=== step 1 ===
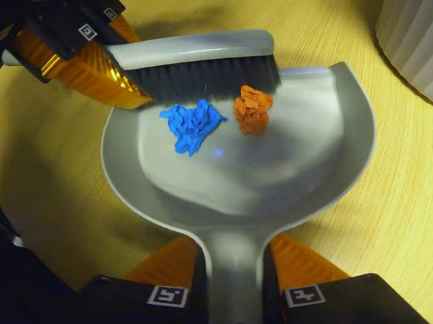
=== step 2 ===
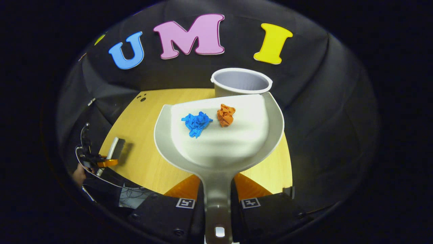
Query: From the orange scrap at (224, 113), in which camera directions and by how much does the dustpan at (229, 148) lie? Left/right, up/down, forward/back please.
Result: Right 0.5 centimetres, down 5.9 centimetres, back 1.9 centimetres.
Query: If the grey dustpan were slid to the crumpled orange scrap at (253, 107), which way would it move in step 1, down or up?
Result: Up.
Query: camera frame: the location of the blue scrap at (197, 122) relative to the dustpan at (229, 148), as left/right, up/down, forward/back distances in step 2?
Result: Left 4.9 centimetres, up 4.4 centimetres, forward 2.0 centimetres.
